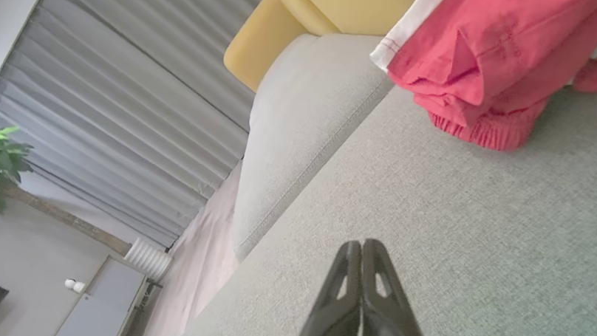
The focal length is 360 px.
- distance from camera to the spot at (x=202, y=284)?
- 2.19 m
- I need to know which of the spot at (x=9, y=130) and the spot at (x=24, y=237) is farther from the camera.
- the spot at (x=9, y=130)
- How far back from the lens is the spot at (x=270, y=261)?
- 0.38 m
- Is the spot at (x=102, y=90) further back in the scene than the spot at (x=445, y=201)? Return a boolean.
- true
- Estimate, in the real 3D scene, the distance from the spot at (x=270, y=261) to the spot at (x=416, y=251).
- 0.21 m
